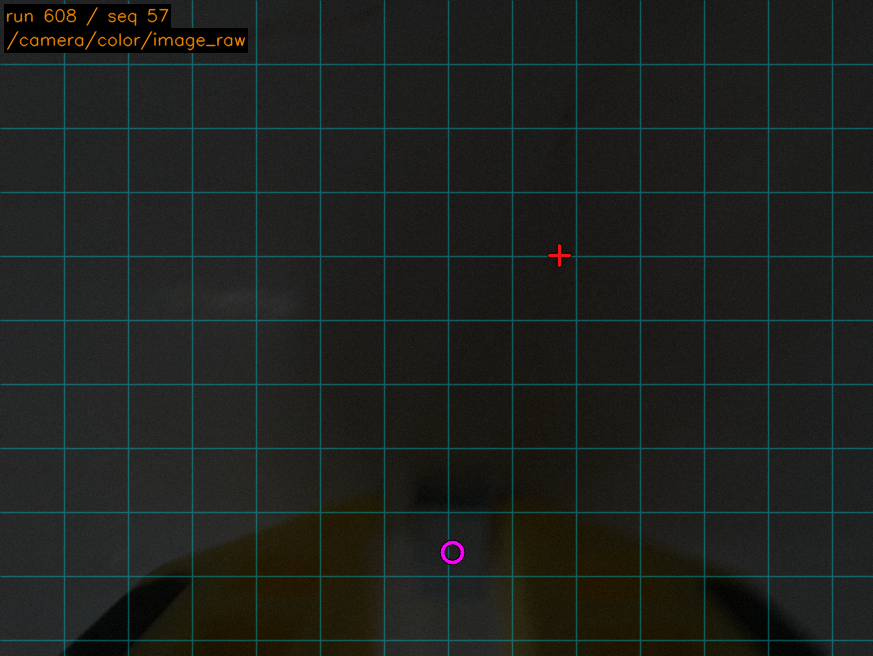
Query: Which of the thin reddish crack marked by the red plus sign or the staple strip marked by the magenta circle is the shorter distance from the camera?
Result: The thin reddish crack is closest.
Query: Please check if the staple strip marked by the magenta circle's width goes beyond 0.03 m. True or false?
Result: False
